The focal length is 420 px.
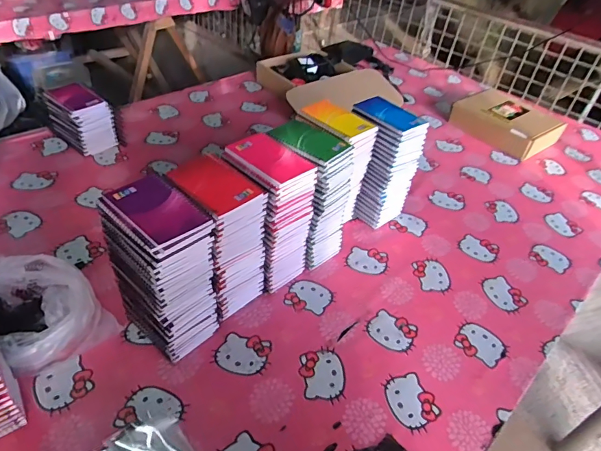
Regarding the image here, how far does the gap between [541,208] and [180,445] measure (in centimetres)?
100.5

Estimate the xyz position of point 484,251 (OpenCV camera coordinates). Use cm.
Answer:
(40.7, 5.9, 93.3)

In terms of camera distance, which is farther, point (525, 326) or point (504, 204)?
point (504, 204)

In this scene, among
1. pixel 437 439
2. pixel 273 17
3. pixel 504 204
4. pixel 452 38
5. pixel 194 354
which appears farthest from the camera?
pixel 273 17

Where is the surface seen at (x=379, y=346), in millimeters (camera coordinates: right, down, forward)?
(135, 207, 722)

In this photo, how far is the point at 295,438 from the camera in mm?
599

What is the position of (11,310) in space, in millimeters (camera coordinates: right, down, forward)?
(-472, 139, 698)

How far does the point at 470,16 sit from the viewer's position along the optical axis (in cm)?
167.3

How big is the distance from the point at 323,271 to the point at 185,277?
1.063ft

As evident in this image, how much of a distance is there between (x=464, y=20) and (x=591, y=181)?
0.860 metres

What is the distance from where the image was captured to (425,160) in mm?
1188

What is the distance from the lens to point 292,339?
2.347 feet

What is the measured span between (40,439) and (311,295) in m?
0.456

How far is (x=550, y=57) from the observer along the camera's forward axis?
60.67 inches

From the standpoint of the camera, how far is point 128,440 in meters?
0.576

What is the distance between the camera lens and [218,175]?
0.638 meters

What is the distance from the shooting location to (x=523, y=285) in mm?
866

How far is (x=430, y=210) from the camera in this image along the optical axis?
3.345ft

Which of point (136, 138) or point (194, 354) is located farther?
point (136, 138)

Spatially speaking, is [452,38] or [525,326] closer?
[525,326]

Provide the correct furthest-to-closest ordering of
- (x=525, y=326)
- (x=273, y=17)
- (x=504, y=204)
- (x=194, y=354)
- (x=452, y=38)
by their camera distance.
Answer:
(x=273, y=17) → (x=452, y=38) → (x=504, y=204) → (x=525, y=326) → (x=194, y=354)

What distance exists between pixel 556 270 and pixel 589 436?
966mm

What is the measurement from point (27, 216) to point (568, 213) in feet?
4.196
